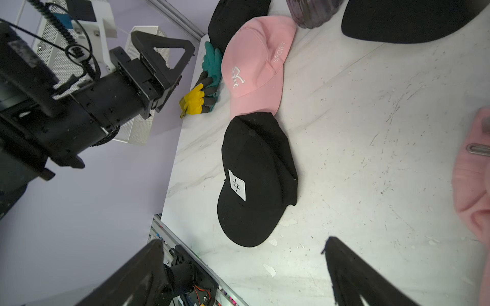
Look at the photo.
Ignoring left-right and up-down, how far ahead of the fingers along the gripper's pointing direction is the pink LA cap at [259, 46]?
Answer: 37.6 centimeters
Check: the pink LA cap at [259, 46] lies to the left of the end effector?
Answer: no
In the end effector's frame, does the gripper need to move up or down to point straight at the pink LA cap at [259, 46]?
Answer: up
